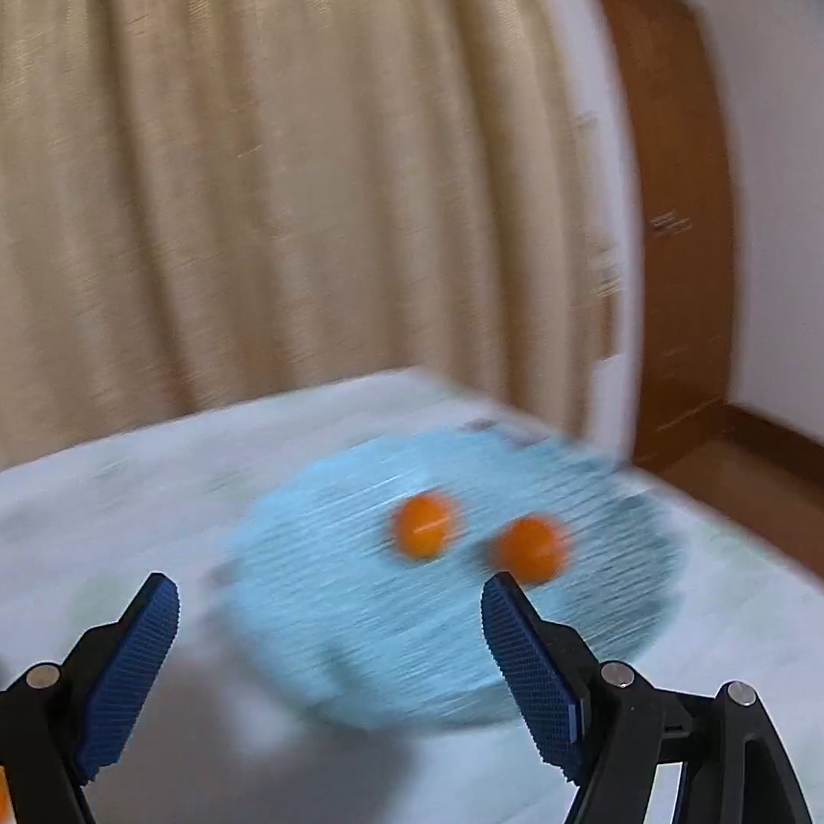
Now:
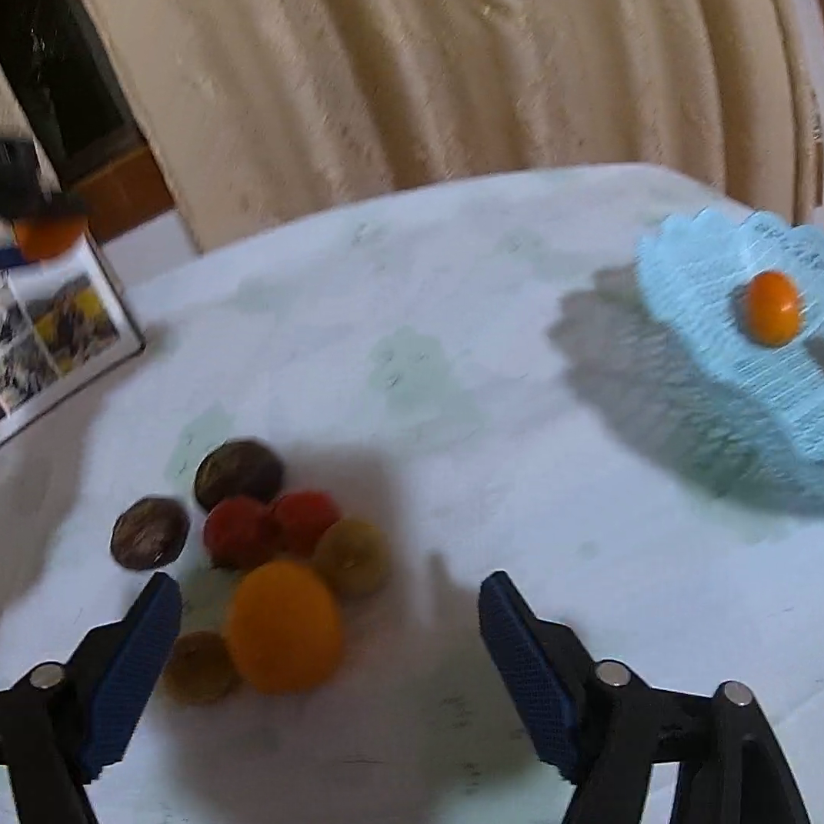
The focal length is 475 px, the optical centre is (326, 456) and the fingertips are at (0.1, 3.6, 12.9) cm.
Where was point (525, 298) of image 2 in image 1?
[205, 542]
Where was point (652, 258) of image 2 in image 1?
[275, 511]
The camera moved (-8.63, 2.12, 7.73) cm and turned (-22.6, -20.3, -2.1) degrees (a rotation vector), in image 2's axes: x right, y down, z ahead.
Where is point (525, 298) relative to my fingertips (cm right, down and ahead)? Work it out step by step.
Match in image 1: (205, 542)
Lens distortion: too large to triangulate
Depth ~ 25.9 cm
Right of the camera ~ 12.1 cm
Down from the camera ~ -9.6 cm
From the fingertips = (right, down, depth) - fingertips = (12.1, -9.6, 25.9) - (0.1, 3.6, 12.9) = (12.0, -13.2, 13.0) cm
Between the fingers? no
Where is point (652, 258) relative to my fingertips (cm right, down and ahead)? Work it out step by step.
Match in image 1: (275, 511)
Lens distortion: too large to triangulate
Depth ~ 16.8 cm
Right of the camera ~ 15.2 cm
Down from the camera ~ -9.2 cm
From the fingertips = (right, down, depth) - fingertips = (15.2, -9.2, 16.8) - (0.1, 3.6, 12.9) = (15.1, -12.8, 3.9) cm
Between the fingers? no
